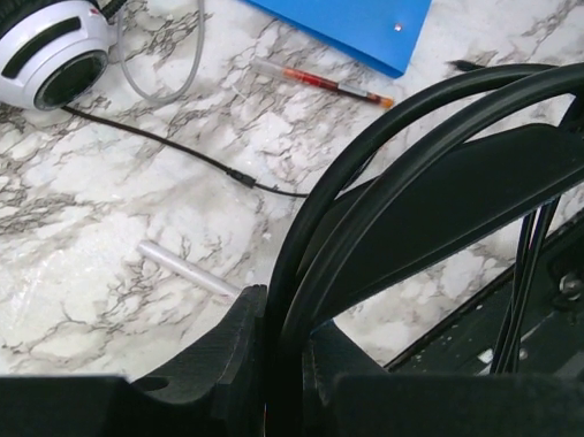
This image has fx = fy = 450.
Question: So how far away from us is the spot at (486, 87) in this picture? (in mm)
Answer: 116 millimeters.

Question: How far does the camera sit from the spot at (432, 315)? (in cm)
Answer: 46.6 centimeters.

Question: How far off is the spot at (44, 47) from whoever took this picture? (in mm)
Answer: 309 millimeters.

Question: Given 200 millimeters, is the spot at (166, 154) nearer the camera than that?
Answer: Nope.

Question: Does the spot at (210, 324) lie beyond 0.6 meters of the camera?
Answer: Nope.

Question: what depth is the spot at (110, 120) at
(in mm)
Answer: 399 millimeters.

